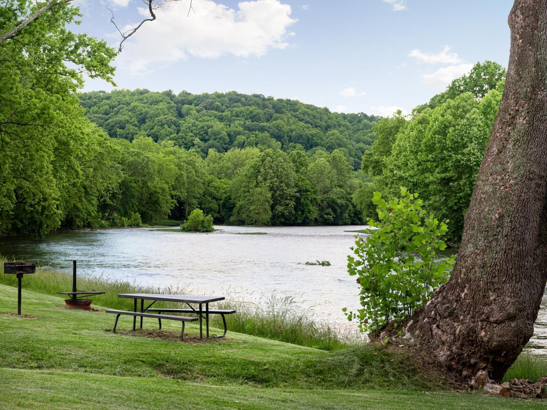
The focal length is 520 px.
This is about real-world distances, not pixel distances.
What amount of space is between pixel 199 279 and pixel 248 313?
11.5m

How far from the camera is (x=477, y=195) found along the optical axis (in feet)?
24.2

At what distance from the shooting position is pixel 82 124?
4188 centimetres

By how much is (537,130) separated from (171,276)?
70.0ft

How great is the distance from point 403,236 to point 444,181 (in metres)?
30.7

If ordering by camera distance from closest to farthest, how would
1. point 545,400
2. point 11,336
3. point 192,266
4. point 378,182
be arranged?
point 545,400 → point 11,336 → point 192,266 → point 378,182

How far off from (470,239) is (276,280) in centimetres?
1860

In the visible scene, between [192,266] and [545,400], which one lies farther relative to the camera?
[192,266]

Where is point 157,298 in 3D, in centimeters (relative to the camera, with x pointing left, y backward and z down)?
(194, -869, 155)

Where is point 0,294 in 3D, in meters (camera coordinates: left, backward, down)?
(6.53, -12.47, 2.14)

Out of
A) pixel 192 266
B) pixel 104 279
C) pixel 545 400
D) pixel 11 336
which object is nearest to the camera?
pixel 545 400

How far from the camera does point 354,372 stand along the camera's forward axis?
6918 millimetres

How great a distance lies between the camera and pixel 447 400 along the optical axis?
19.3ft

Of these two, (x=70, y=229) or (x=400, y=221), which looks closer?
(x=400, y=221)

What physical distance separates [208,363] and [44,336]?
2519 millimetres

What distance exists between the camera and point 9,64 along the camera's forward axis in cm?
2209

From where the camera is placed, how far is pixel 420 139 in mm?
40812

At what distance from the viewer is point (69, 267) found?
86.0 feet

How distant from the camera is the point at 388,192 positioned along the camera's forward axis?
151 feet

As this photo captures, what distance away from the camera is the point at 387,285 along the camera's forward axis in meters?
8.17

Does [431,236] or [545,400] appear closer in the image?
[545,400]

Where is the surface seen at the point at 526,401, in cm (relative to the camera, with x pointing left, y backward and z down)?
(-292, -602, 228)

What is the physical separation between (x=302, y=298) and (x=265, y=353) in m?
12.1
